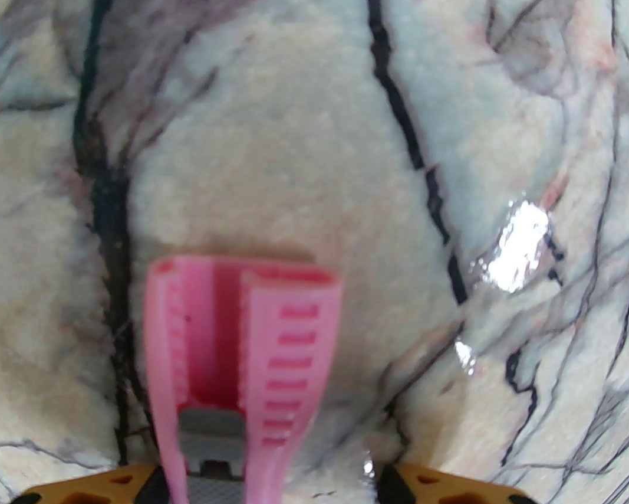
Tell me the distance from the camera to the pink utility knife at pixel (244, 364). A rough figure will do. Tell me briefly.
66 millimetres.
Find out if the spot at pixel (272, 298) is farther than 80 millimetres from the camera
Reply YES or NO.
NO
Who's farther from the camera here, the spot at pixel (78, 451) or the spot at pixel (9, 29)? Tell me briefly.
Farther: the spot at pixel (78, 451)
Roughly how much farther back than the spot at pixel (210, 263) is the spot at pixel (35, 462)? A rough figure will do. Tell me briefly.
About 23 millimetres further away.
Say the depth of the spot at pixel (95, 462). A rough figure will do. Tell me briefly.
91 millimetres, roughly.
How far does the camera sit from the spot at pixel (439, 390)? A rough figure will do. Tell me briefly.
85 millimetres.
